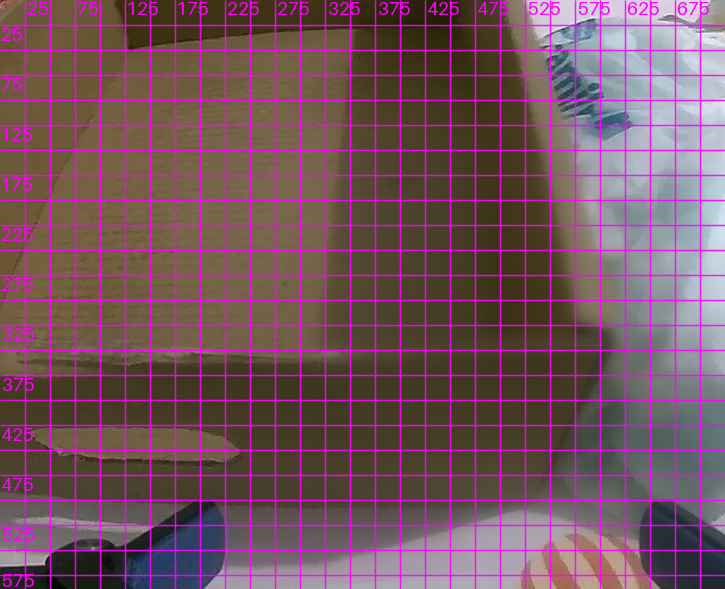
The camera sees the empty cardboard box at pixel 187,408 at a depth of 17.3 cm.
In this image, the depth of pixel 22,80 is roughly 33.4 cm.
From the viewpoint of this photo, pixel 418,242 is 32.3 cm away.
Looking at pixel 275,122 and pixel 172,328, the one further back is pixel 275,122.
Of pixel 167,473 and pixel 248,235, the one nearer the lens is pixel 167,473.
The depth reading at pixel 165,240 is 33.6 cm.
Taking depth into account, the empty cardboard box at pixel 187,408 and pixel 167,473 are 5.9 cm apart.
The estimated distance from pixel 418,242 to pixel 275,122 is 13.4 cm.
